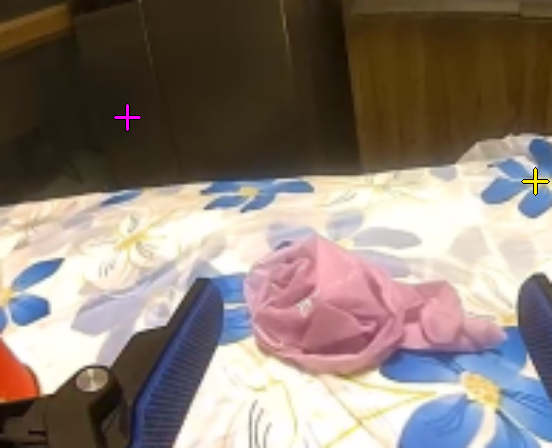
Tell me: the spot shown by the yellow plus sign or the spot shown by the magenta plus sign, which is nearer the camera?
spot shown by the yellow plus sign
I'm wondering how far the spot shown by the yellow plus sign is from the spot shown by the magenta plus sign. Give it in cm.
97.5
